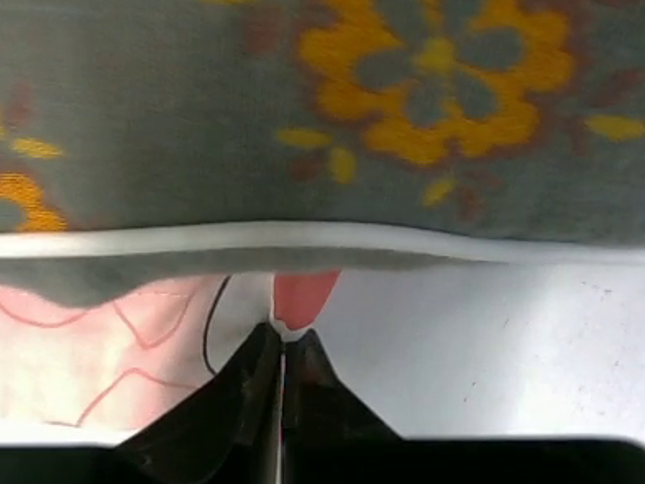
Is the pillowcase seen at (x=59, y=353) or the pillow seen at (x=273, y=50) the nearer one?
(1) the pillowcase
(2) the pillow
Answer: (2)
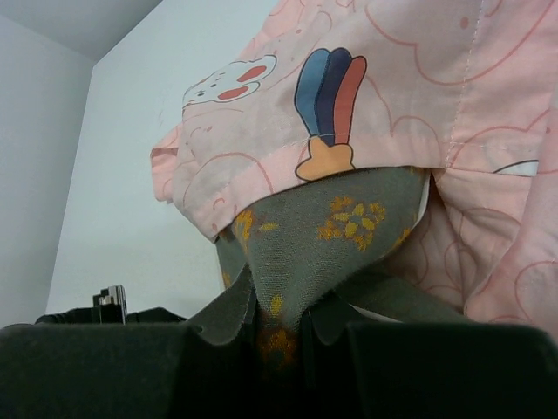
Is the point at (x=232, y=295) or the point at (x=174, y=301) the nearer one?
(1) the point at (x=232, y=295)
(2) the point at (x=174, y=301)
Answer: (1)
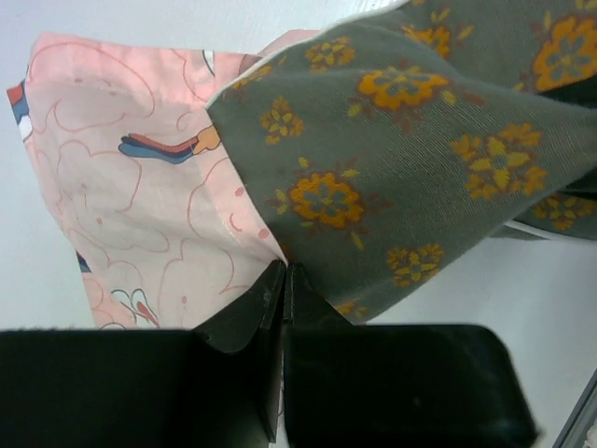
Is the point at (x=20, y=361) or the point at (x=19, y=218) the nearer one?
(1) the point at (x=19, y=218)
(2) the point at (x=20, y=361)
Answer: (2)
